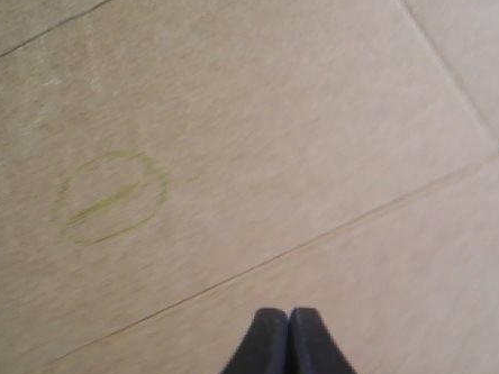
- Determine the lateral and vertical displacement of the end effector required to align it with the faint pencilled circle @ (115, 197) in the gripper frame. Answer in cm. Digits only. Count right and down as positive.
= [-9.0, 2.9]
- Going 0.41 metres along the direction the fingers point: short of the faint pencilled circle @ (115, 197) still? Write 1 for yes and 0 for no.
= 0
